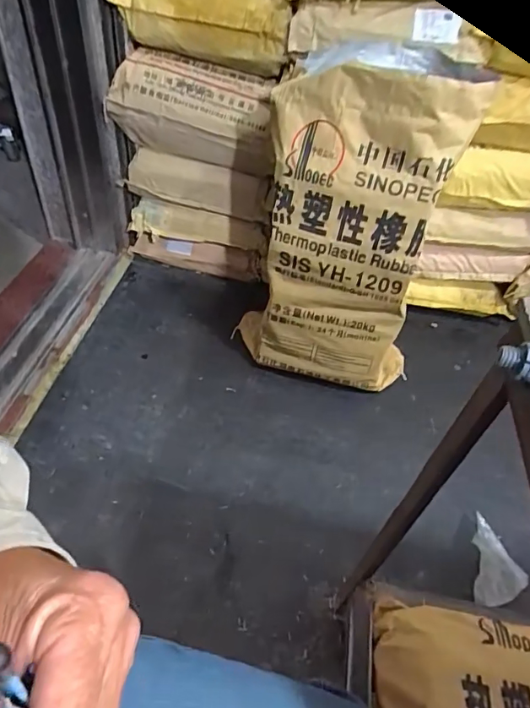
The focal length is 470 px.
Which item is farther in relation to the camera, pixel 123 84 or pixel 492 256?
pixel 492 256

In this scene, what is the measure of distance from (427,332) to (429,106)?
0.750 meters

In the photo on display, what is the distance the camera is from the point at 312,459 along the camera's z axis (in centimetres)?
112.4

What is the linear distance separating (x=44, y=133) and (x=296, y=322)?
0.903 metres

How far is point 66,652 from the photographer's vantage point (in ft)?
0.465

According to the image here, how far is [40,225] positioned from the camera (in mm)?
1820

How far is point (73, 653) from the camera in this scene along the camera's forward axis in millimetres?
142

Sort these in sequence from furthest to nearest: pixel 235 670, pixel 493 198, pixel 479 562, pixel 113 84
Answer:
pixel 493 198
pixel 113 84
pixel 479 562
pixel 235 670

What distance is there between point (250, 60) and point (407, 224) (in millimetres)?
625

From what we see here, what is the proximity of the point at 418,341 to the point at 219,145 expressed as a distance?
802 mm

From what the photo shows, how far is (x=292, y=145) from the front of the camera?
3.141 ft

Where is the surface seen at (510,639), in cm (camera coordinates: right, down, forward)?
(37.8, 43.9, 72.5)

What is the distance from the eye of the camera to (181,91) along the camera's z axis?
1194mm

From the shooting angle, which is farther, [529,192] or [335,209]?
[529,192]

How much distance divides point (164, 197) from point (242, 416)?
69.3 centimetres

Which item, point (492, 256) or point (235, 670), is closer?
point (235, 670)

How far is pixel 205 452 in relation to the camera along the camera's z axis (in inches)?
43.13

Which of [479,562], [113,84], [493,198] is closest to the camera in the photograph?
[479,562]

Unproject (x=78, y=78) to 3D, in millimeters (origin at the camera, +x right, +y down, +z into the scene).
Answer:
(-477, -703, 1200)

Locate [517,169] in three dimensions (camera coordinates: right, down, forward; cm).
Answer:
(64.7, -47.2, 120.4)

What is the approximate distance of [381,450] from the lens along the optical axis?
1.141 meters

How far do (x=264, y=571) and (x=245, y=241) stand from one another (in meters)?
0.924

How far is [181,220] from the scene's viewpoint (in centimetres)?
143.0
